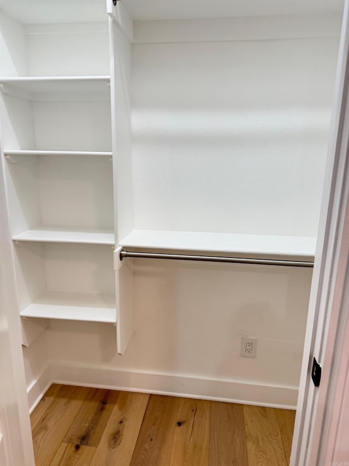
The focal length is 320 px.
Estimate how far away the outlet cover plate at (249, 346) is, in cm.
194.4
